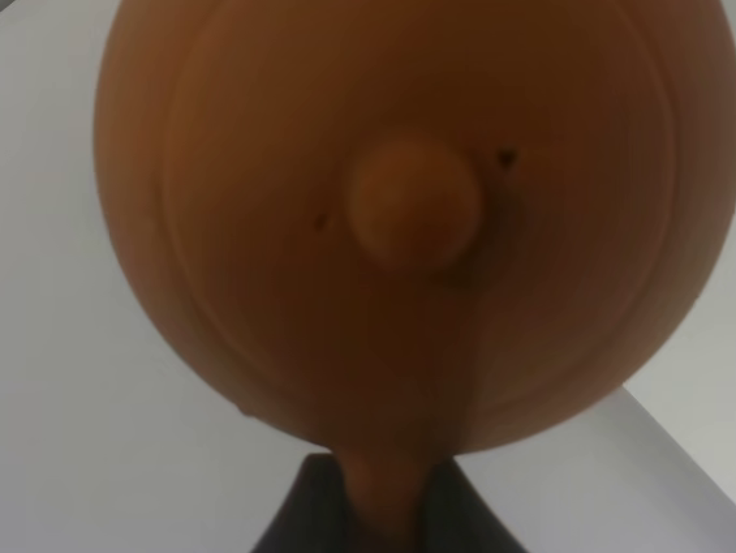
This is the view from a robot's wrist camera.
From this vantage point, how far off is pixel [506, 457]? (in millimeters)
I'd say 315 mm.
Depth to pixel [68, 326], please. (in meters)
Estimated at 0.301 m.
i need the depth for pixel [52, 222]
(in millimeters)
I'd say 292 mm.
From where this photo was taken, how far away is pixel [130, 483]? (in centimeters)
Roughly 31.8 cm.
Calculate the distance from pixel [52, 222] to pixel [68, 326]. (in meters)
Looks like 0.040 m.
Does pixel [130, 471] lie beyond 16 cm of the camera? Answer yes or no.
Yes
